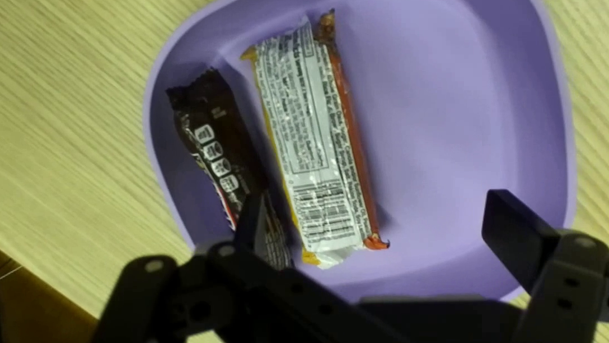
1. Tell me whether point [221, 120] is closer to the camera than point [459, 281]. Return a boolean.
true
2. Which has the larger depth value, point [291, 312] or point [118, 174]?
point [118, 174]
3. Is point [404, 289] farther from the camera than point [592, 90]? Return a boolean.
true
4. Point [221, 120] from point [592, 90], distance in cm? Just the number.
17.5
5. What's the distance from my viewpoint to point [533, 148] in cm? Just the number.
19.6
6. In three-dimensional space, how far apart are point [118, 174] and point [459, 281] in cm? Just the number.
20.2
